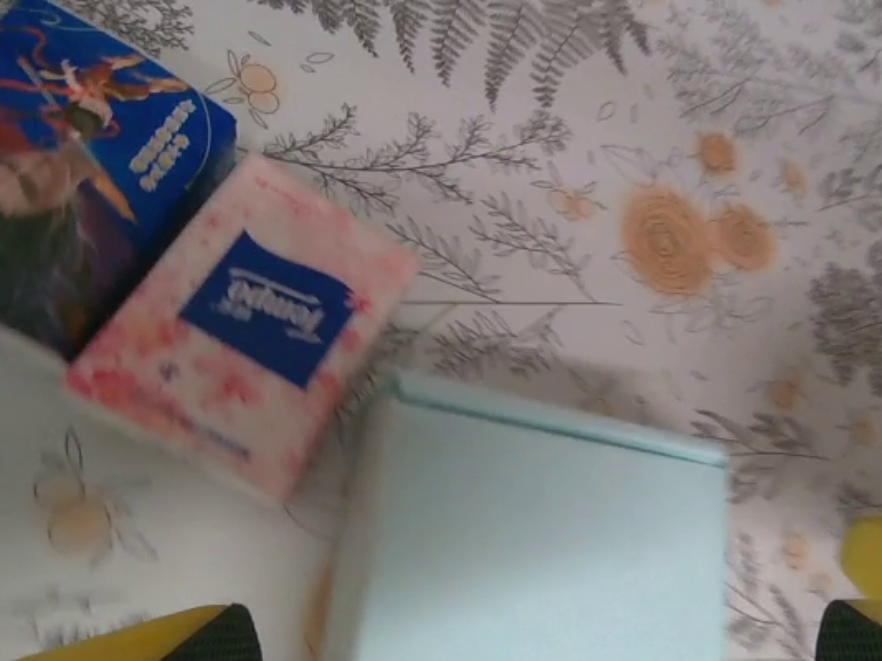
Given the pink tissue packet at [237, 347] and the pale-blue paper box at [535, 612], the object more distant from the gripper's fingertips is the pink tissue packet.
The pink tissue packet at [237, 347] is the target; the vertical direction the blue packet at [90, 166] needs to travel in the image is down.
Increasing the gripper's distance from the blue packet at [90, 166] requires a lateral move to the right.
